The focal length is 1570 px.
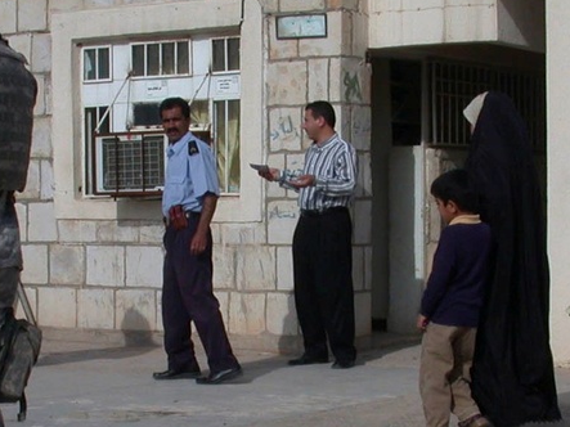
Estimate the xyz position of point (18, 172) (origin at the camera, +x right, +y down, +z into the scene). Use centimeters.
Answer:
(-83, -13, 492)

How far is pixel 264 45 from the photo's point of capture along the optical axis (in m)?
11.2

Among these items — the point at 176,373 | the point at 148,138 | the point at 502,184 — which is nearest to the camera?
the point at 502,184

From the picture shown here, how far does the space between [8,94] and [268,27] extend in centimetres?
650

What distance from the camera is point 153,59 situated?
11.9 meters

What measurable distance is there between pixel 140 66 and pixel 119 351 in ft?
7.13

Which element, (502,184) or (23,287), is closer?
(502,184)

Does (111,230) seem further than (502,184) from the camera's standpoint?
Yes

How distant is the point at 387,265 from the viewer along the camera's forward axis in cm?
1217

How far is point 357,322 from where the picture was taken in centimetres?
1131

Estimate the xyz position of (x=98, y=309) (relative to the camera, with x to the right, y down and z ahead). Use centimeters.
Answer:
(-143, 73, 1201)

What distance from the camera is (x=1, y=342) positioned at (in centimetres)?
490

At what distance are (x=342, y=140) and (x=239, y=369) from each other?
1728 mm

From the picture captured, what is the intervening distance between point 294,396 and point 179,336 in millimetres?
1084

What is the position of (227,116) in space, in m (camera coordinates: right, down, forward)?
(-0.42, -0.71, 11.53)

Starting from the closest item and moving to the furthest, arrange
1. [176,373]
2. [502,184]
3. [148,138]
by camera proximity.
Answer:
[502,184]
[176,373]
[148,138]

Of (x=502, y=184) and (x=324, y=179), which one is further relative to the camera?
(x=324, y=179)

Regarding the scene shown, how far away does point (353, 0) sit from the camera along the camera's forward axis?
438 inches

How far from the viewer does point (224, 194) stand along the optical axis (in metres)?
11.5

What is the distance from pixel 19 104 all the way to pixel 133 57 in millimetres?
7129

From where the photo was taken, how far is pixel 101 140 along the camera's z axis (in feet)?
39.2

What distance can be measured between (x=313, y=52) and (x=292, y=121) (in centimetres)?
51

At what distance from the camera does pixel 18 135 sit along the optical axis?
490 cm
